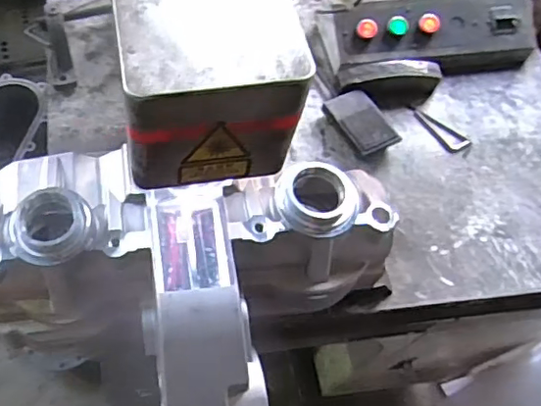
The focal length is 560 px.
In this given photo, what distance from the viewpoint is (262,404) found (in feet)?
1.939

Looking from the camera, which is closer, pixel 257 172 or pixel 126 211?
pixel 257 172

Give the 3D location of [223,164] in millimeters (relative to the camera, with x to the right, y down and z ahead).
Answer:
(-29, -24, 344)

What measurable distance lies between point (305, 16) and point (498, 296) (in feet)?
1.745

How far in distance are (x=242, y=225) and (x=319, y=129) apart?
32.6cm

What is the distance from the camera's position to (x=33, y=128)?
1.011 meters

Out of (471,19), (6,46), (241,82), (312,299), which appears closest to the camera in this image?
(241,82)

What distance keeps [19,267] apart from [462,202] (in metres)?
0.604

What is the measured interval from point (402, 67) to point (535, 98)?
0.228m

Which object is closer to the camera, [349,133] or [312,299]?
[312,299]

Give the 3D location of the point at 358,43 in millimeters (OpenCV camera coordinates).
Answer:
(135, -252, 914)

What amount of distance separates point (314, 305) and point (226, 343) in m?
0.149

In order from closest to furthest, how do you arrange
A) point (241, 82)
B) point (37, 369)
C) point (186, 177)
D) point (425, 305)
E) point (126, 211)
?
1. point (241, 82)
2. point (186, 177)
3. point (126, 211)
4. point (425, 305)
5. point (37, 369)

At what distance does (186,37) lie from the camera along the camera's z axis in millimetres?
294

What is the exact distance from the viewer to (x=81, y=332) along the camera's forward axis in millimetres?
637

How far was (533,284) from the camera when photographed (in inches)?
31.54

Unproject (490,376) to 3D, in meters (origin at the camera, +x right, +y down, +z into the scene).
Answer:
(0.427, 0.342, 1.235)

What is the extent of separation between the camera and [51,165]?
605mm

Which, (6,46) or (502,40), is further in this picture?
(6,46)

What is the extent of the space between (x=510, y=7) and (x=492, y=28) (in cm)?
4.7

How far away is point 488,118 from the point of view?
927 mm

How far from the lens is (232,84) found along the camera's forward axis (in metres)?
0.282

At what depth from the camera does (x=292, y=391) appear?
4.482 feet
